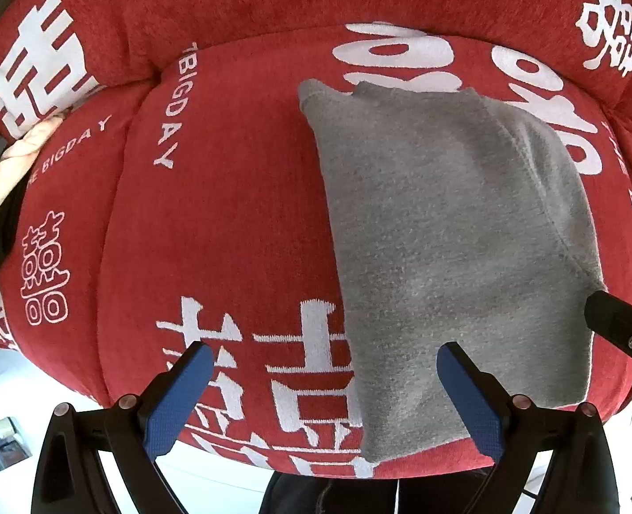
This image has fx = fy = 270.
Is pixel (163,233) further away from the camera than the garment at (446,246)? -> yes
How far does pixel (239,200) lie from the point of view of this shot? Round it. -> approx. 22 cm
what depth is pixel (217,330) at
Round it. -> approx. 21 cm
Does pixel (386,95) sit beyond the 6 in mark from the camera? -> yes
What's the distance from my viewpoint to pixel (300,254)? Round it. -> approx. 21 cm
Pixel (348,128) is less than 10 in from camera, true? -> yes
